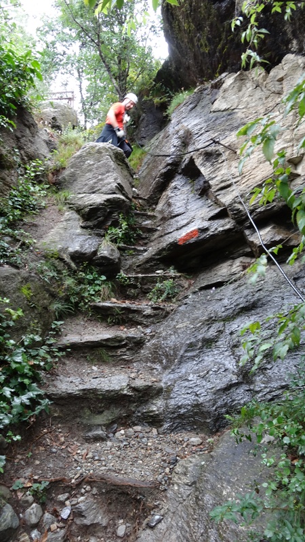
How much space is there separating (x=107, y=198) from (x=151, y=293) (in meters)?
2.09

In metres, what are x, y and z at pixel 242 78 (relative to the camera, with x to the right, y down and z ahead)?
(1.71, -3.63, 6.05)

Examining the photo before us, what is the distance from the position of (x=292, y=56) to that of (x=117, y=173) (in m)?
3.65

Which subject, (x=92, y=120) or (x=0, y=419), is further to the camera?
(x=92, y=120)

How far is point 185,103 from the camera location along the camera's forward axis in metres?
7.92

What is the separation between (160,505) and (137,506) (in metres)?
0.20

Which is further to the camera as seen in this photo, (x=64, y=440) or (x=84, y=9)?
(x=84, y=9)

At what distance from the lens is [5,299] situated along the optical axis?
3.40 metres

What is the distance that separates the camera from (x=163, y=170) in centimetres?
711

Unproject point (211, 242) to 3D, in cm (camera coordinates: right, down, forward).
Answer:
(93, -46, 509)

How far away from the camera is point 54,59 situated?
1151 centimetres

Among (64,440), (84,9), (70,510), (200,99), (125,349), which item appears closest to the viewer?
(70,510)

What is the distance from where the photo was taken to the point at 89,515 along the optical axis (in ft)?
8.55

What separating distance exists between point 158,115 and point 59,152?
3864 mm

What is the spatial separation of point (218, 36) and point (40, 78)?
12.5 ft

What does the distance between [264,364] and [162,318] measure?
1.76m

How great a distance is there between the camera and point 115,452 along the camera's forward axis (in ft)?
10.5

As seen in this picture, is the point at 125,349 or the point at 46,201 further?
the point at 46,201

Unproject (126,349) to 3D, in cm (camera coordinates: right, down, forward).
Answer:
(-35, 107, 435)

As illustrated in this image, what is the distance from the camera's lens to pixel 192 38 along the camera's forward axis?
23.7 ft

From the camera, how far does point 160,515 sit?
2.64m

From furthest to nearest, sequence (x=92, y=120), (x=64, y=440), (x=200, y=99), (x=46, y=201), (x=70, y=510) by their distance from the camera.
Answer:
(x=92, y=120), (x=200, y=99), (x=46, y=201), (x=64, y=440), (x=70, y=510)

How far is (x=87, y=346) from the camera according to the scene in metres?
4.17
